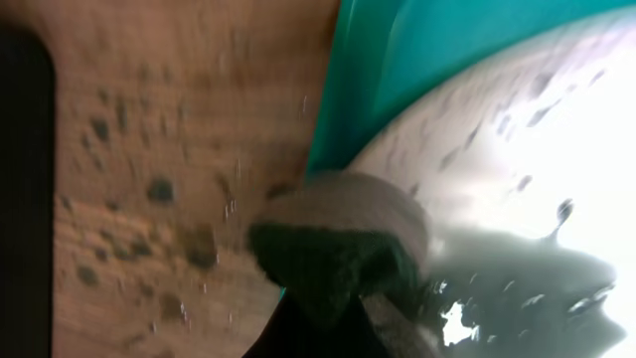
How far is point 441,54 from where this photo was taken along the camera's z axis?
0.09 meters

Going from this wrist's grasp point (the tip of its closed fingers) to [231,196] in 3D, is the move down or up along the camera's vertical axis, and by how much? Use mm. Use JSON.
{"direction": "up", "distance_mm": 27}

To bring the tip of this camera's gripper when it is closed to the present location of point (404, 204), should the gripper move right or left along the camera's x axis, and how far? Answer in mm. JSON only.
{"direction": "right", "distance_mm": 28}

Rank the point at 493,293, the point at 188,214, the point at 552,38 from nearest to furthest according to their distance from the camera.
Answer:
the point at 552,38
the point at 493,293
the point at 188,214

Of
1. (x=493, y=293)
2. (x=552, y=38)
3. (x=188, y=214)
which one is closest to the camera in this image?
(x=552, y=38)

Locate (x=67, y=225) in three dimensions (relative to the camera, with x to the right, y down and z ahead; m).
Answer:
(-0.114, 0.020, 0.144)

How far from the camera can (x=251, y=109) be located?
0.371 ft

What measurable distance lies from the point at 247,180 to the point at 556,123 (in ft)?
0.33

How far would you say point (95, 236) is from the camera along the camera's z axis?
14.3 centimetres

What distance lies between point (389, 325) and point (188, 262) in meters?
0.09

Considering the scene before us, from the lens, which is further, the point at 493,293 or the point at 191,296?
the point at 191,296

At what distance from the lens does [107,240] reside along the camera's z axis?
0.466 ft

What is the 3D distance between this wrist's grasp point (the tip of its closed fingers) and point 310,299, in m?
0.02

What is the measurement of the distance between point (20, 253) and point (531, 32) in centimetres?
21.2

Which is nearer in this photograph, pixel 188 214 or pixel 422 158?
pixel 422 158

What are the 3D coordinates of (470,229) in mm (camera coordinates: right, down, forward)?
(49, 16, 103)

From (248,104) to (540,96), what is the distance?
0.09 m

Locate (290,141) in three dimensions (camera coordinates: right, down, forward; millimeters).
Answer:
(-10, -13, 113)

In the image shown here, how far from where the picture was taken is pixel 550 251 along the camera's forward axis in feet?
0.33

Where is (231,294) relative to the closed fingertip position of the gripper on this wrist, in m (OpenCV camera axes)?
(-0.036, 0.015, 0.041)

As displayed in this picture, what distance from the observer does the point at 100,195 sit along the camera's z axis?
0.14 meters

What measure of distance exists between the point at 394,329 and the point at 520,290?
0.04 metres

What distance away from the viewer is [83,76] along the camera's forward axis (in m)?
0.12

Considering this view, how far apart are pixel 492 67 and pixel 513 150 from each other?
25mm

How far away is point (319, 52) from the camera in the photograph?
0.10m

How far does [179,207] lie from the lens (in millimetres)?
130

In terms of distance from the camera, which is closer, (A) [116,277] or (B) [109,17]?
(B) [109,17]
